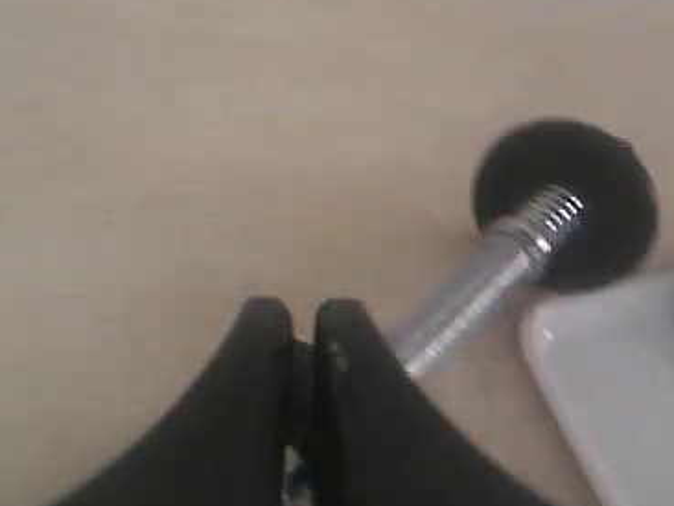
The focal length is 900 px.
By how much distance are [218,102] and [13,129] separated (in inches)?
3.99

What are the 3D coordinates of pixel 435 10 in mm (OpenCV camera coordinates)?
(62, -153, 558)

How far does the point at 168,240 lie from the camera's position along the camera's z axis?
1.302 feet

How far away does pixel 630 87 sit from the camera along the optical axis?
57.4 cm

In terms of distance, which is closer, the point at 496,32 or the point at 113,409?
the point at 113,409

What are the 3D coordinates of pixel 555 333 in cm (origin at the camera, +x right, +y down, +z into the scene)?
(10.3, 3.7, 43.7)

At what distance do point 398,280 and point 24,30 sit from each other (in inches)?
8.85

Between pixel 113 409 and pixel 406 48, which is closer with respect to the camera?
pixel 113 409

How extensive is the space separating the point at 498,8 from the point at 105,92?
0.273m

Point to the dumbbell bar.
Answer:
(468,299)

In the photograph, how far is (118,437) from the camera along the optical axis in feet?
1.120

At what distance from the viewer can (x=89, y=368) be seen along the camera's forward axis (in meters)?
0.354

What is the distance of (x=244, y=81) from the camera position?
1.540ft

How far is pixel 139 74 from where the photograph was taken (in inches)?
17.75

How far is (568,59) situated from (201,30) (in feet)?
0.780

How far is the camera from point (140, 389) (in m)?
0.356

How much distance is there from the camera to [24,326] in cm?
35.4
